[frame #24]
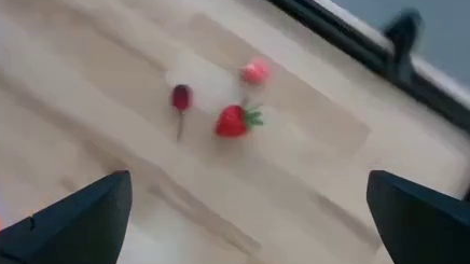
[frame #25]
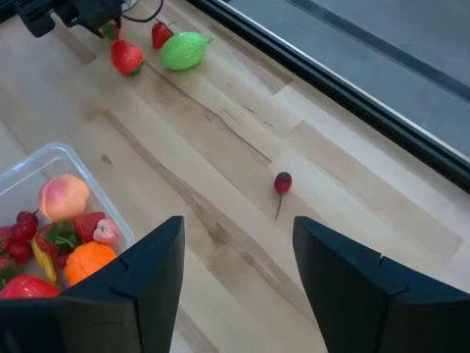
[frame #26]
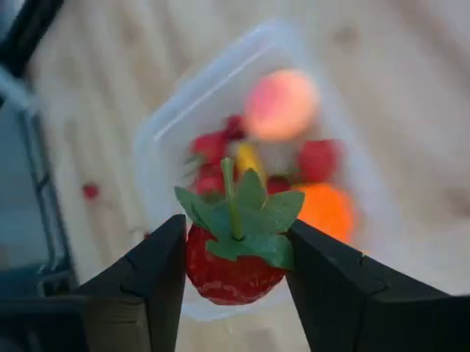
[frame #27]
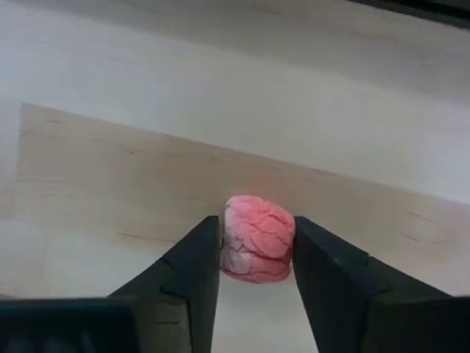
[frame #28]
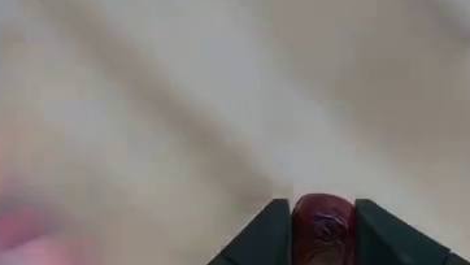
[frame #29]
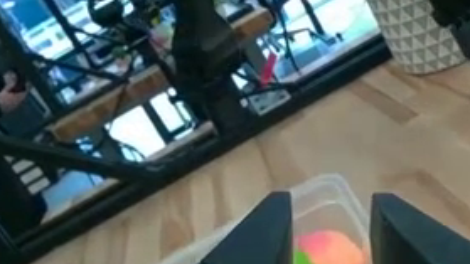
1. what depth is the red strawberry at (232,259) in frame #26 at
Around 9.3 cm.
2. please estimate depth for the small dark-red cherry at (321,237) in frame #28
Around 9.9 cm.
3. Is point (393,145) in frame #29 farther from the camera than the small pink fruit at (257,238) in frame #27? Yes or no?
Yes.
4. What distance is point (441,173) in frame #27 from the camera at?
Around 10.5 cm.
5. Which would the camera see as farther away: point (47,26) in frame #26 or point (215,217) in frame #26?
Point (47,26) in frame #26.
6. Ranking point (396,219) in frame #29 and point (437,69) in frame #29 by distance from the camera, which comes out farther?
Point (437,69) in frame #29.
